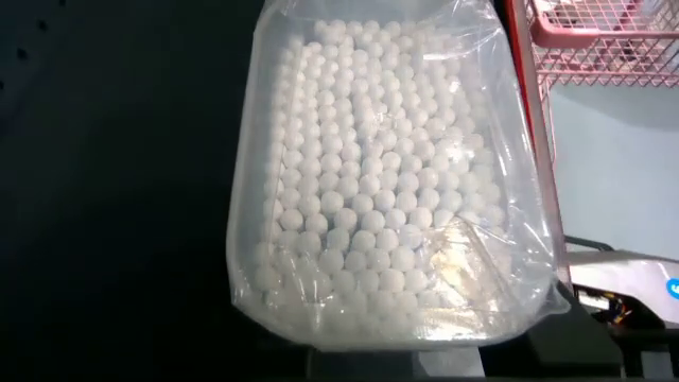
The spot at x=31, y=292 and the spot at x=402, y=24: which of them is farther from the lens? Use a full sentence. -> Ranking the spot at x=31, y=292 and the spot at x=402, y=24 by depth, the farther comes out as the spot at x=31, y=292.
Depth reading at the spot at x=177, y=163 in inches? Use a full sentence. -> The spot at x=177, y=163 appears at a camera distance of 8.0 inches.
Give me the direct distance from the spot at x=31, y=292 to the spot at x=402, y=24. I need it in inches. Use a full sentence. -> Measured in 3D, the distance from the spot at x=31, y=292 to the spot at x=402, y=24 is 8.3 inches.
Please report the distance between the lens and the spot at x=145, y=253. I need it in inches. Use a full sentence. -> The camera sees the spot at x=145, y=253 at a depth of 7.1 inches.
